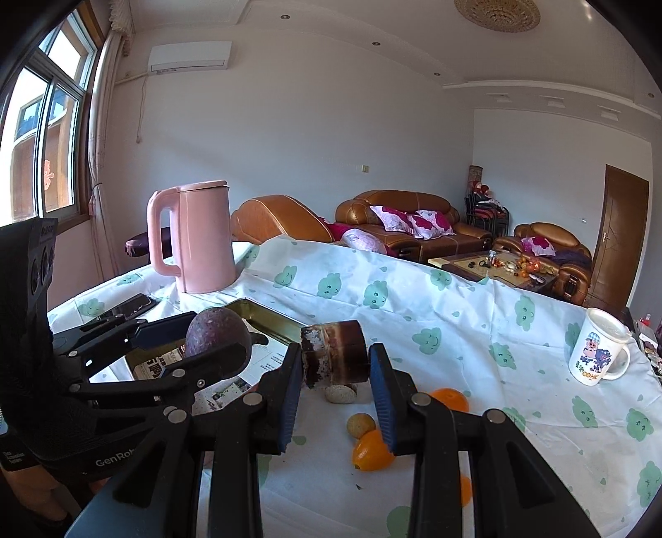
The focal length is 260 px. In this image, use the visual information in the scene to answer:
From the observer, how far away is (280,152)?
7.489 ft

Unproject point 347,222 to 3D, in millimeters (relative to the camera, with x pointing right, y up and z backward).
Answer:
(140, 668, -2665)

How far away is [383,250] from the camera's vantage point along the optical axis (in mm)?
1626

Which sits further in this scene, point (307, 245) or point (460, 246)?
point (460, 246)

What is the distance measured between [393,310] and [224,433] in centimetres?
39.3

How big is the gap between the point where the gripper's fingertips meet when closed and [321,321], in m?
0.268

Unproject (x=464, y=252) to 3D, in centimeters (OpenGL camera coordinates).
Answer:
(159.2, 39.8, -279.4)

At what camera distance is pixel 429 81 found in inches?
109.31

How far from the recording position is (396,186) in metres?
3.169

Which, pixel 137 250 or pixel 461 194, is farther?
pixel 461 194

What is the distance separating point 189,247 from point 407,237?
2194 millimetres

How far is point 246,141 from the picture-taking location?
2.074m

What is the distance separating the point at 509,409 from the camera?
0.209m

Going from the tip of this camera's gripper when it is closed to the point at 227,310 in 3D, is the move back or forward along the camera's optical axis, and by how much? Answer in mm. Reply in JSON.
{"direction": "forward", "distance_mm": 33}

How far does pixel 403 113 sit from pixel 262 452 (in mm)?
3774

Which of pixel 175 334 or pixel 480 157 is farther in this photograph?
pixel 480 157

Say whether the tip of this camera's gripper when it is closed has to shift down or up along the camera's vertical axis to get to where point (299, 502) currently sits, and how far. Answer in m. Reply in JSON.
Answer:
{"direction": "down", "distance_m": 0.132}

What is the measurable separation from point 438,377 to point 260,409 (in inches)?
10.60

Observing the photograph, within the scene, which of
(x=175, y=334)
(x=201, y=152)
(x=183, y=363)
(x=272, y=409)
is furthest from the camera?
(x=201, y=152)

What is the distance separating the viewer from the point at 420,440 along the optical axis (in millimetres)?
62

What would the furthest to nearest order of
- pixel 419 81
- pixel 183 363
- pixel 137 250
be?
pixel 419 81
pixel 137 250
pixel 183 363

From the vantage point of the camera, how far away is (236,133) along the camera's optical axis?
1983 millimetres

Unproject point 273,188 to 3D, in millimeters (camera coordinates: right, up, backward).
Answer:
(-617, 984, -2392)

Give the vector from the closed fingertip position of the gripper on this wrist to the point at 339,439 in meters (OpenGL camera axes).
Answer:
(0.003, -0.106, -0.076)

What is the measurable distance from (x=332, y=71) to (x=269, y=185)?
1.605 meters

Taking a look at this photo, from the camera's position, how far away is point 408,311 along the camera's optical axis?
0.428 m

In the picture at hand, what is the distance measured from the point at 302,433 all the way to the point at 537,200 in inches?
178.95
